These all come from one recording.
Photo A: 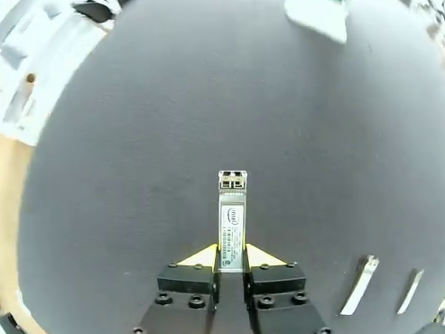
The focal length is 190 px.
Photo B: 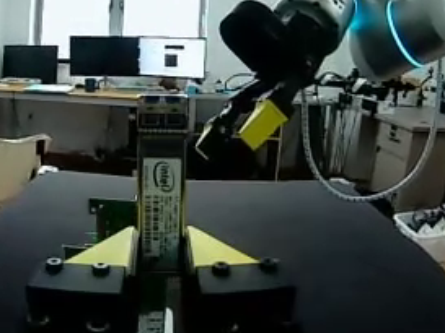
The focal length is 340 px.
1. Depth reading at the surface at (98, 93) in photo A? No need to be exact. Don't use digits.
fifteen centimetres
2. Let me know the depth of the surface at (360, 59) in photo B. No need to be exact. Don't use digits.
forty-four centimetres
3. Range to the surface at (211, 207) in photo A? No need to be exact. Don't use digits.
thirteen centimetres
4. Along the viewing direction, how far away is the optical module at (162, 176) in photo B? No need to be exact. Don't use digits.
eleven centimetres
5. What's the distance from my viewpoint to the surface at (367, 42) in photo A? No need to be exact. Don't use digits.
seventeen centimetres
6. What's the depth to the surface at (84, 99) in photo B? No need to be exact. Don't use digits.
two hundred twenty-eight centimetres
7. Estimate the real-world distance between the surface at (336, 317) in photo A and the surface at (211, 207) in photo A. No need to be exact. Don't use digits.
fifteen centimetres
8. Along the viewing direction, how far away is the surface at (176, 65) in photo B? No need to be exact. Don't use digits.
two hundred seventy-one centimetres
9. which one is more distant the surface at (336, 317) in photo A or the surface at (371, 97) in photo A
the surface at (371, 97) in photo A
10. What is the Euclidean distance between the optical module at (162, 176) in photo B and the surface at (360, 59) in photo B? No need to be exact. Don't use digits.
forty-two centimetres
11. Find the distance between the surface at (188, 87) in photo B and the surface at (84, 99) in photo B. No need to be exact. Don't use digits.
eighty-three centimetres
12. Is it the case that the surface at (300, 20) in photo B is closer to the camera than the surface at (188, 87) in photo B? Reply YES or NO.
YES
